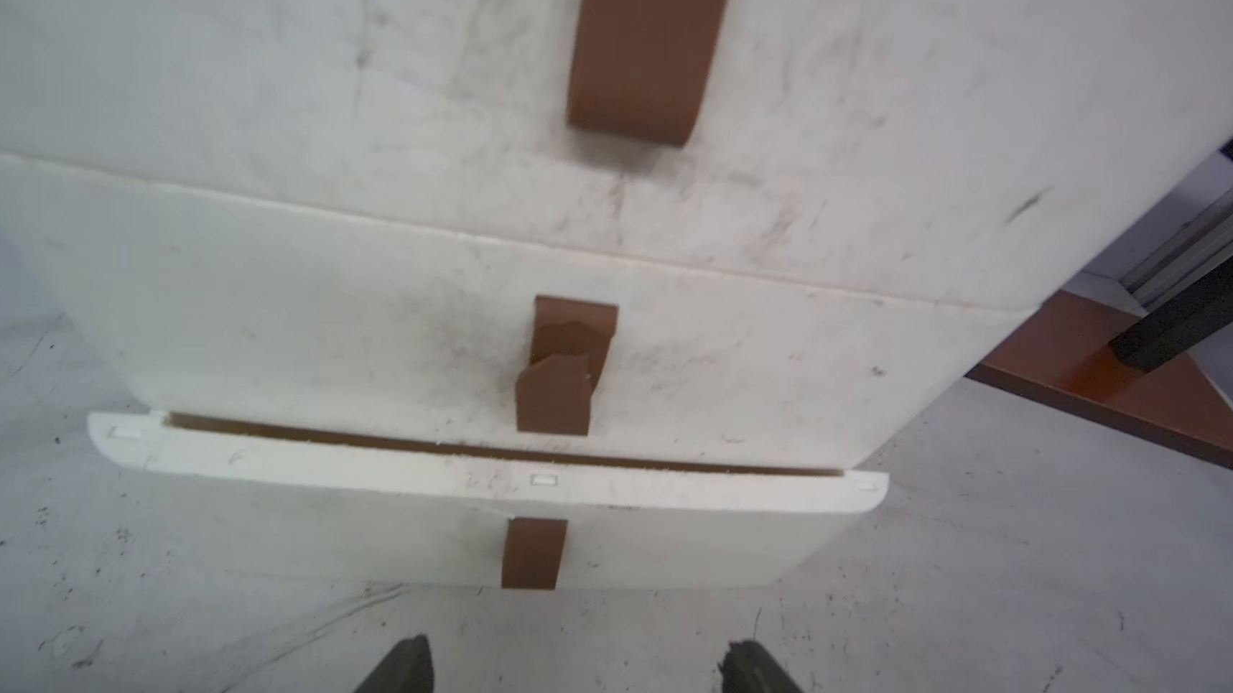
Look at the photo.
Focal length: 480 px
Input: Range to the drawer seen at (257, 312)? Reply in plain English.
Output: Measured from the camera, the drawer seen at (257, 312) is 0.11 m away.
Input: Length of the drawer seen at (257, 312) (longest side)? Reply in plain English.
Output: The physical length of the drawer seen at (257, 312) comes to roughly 0.23 m.
